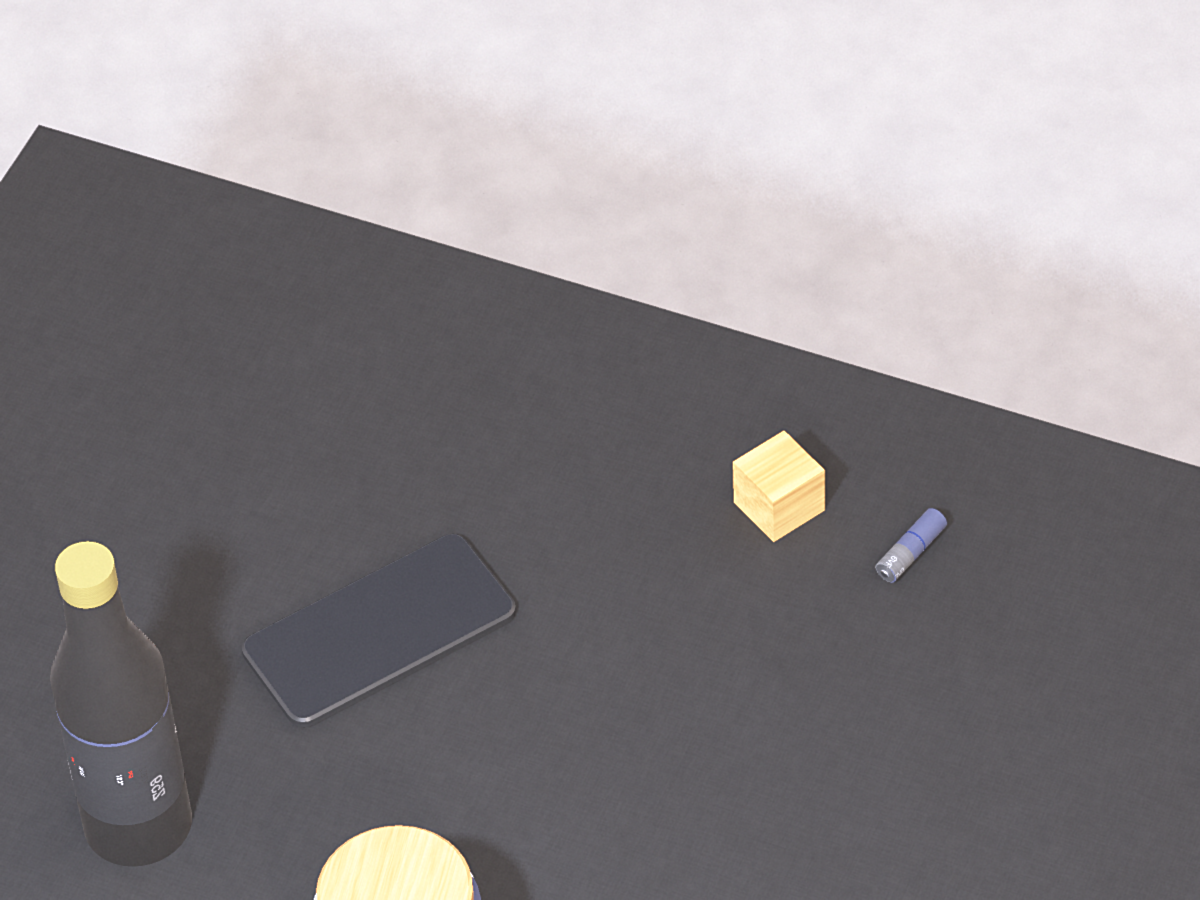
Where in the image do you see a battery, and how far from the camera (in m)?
(911, 545), 2.599 m

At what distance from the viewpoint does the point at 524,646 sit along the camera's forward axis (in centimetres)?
258.2

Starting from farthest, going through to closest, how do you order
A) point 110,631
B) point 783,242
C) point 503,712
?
point 783,242 > point 503,712 > point 110,631

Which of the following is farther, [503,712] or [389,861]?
[503,712]

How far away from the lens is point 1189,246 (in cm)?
398.0

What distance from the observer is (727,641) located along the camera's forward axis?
2.579 metres

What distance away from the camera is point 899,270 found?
13.044 feet

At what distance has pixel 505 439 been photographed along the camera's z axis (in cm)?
267.7

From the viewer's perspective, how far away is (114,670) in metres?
2.377

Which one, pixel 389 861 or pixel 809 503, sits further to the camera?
pixel 809 503

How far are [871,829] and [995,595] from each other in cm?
17.5

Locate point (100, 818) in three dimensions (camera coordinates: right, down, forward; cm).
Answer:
(-26.9, 19.9, 246.8)

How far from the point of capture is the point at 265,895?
8.147ft

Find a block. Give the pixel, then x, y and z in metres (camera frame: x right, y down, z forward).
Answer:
(778,486), at (0.101, 0.021, 2.600)

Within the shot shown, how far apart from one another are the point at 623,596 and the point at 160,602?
0.264 metres

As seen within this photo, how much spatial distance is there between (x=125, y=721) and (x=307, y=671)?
7.51 inches

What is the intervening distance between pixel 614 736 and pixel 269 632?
20.7cm

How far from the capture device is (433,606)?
2.592m

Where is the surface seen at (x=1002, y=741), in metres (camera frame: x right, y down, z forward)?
(0.222, 0.161, 2.528)
